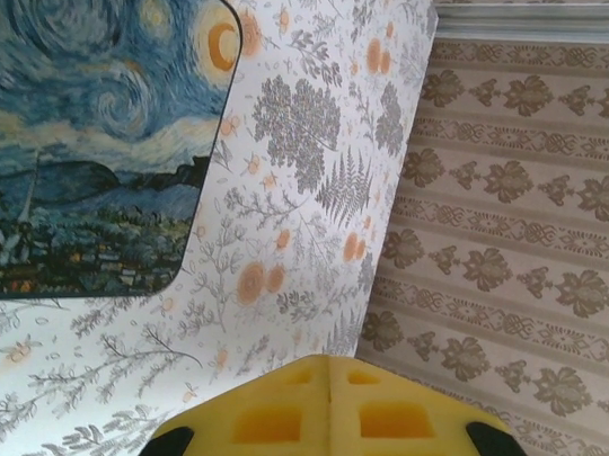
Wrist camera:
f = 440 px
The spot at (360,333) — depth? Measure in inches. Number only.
29.1
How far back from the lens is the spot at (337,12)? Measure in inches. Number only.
16.2
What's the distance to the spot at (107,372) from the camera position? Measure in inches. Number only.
10.7
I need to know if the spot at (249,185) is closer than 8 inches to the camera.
No
